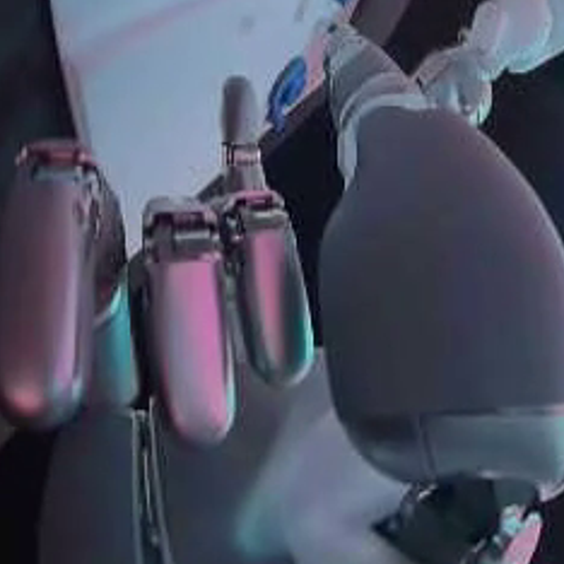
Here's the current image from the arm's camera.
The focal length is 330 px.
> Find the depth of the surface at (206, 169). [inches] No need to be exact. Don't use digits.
thirteen inches
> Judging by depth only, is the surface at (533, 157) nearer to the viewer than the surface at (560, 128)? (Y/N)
Y
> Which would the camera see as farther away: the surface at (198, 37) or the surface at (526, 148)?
the surface at (526, 148)
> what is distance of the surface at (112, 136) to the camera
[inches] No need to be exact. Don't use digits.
seven inches
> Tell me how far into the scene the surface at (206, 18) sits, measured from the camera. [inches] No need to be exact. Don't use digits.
seven inches
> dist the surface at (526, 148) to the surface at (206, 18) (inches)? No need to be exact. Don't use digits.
eighty-three inches
